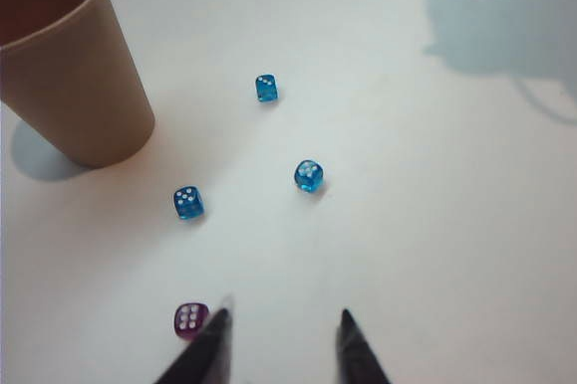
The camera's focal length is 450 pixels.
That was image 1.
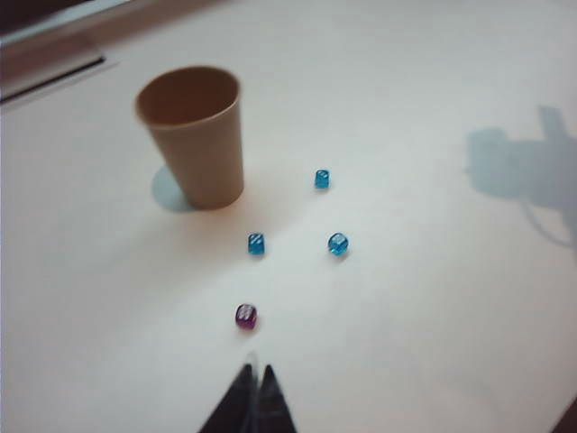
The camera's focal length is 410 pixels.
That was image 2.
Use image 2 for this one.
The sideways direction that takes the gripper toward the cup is left.
